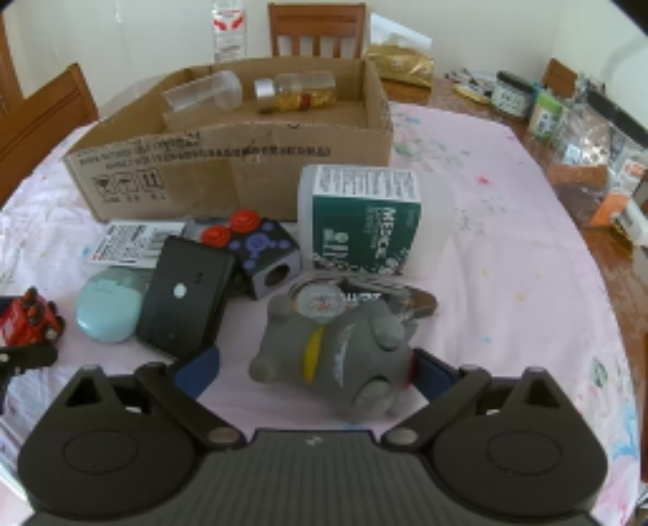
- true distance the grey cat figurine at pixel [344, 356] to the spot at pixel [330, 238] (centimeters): 7.3
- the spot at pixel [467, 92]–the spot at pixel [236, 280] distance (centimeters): 54.9
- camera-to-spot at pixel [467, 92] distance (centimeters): 43.0
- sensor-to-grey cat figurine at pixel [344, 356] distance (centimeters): 10.6
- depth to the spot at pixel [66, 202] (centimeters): 23.9
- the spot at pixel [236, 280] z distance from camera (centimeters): 16.1
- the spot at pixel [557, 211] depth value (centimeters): 23.7
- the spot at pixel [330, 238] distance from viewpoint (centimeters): 15.9
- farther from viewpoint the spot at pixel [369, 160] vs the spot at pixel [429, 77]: spot at pixel [429, 77]
